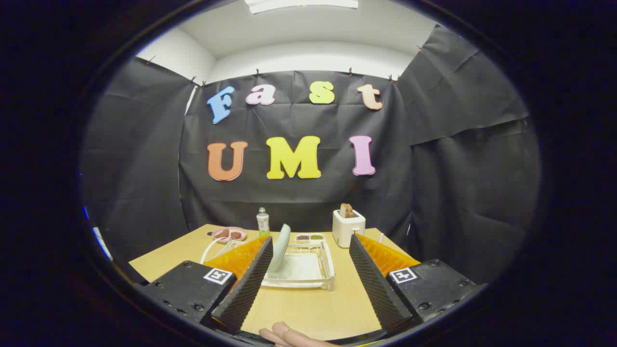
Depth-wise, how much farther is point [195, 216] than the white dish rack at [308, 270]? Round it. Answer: Depth difference is 43 centimeters.
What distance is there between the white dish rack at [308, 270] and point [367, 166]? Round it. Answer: About 80 centimeters.
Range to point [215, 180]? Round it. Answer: It's 93 centimeters away.
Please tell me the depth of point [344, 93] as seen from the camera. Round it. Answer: Roughly 100 centimeters.
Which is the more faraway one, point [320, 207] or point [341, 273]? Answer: Looks like point [320, 207].
